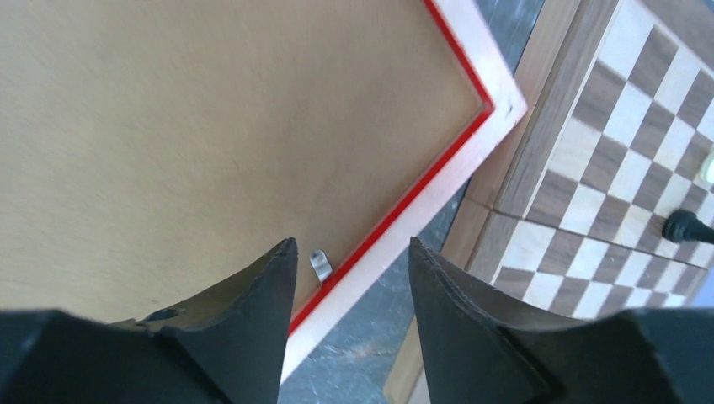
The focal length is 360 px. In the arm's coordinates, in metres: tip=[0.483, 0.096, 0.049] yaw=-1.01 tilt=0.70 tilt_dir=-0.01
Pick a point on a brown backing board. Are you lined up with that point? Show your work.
Brown backing board: at (224, 126)
Going straight down, the gripper lands at: (332, 226)
Offset right in the picture ≈ -0.043 m
Offset up in the picture ≈ 0.048 m
Picture right, in the arm's axes = (cos(yaw), sin(yaw)) = (cos(-1.01), sin(-1.01)) = (0.532, -0.847)
Picture up, in the arm's axes = (-sin(yaw), cos(yaw)) = (0.847, 0.532)
Move = offset right · picture right + offset up · picture up = -0.043 · (0.532, -0.847) + 0.048 · (0.847, 0.532) = (0.018, 0.062) m
Goal = tip + move = (0.483, 0.096) + (0.018, 0.062) = (0.501, 0.158) m
Length of the move = √(0.018² + 0.062²) = 0.065 m
Lined up (within 0.02 m)? 0.065 ≥ 0.02, so no
